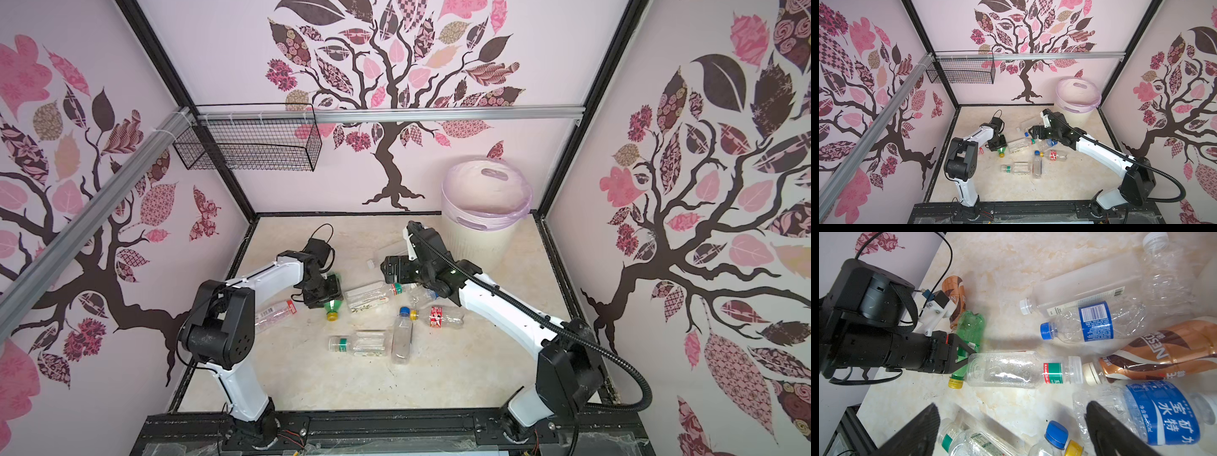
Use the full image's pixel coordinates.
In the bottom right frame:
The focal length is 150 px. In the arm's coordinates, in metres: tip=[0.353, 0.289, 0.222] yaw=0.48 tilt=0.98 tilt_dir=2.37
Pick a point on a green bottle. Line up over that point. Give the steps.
Green bottle: pixel (971, 328)
Where the gripper would land: (1060, 403)
Error right in the picture ≈ -0.173 m
Error up in the picture ≈ 0.146 m
Picture right, in the arm's axes = (cos(yaw), sin(yaw)) = (cos(0.48), sin(0.48)) = (0.887, 0.462)
Picture up, in the arm's axes = (-sin(yaw), cos(yaw)) = (-0.462, 0.887)
Move = error right × picture right + error up × picture up = -0.173 × (0.887, 0.462) + 0.146 × (-0.462, 0.887) = (-0.221, 0.050) m
Goal = tip + move = (0.353, 0.289) + (-0.221, 0.050) = (0.132, 0.339) m
Length of the move = √((-0.221)² + 0.050²) = 0.227 m
Lined up to begin with (within 0.02 m)? 0.227 ≥ 0.02, so no
